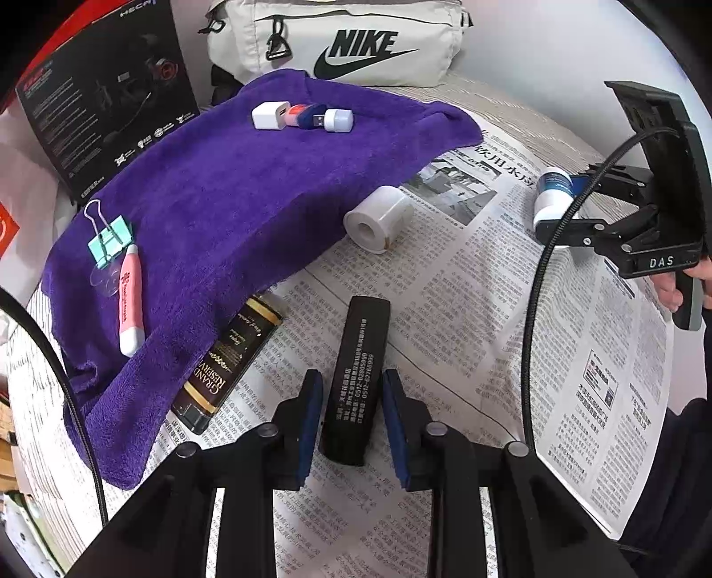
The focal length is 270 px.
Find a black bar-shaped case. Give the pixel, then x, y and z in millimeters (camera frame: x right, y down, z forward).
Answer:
[353,377], at (1, 30, 116)

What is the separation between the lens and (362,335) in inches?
4.92

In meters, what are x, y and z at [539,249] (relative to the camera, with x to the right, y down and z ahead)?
(0.132, -0.042, 0.157)

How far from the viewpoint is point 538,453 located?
3.94 inches

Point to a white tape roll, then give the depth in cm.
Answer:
(378, 217), 13.5 cm

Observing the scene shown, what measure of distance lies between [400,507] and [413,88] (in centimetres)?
45.8

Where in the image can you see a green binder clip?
(109, 240)

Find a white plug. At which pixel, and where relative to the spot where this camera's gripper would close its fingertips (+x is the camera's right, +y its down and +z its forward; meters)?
[269,114], offset (-0.077, -0.218, 0.072)

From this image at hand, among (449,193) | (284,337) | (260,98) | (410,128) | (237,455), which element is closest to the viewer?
(237,455)

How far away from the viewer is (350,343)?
12.3 cm

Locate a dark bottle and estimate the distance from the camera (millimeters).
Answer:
[229, 360], 121 millimeters

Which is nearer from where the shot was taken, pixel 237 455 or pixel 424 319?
pixel 237 455

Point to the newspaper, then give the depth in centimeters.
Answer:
(490, 312), 13.8 centimeters

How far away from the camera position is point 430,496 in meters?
0.097

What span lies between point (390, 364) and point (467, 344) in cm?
4.2

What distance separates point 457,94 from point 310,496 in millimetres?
481

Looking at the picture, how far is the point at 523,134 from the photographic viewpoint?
24.5 cm

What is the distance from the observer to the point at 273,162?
194 mm

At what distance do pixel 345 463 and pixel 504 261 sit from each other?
14.8cm

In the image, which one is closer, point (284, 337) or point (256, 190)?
point (284, 337)

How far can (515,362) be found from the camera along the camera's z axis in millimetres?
122

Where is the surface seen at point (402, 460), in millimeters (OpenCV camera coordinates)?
(15, 45, 71)

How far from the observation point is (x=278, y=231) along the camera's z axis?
0.122 meters
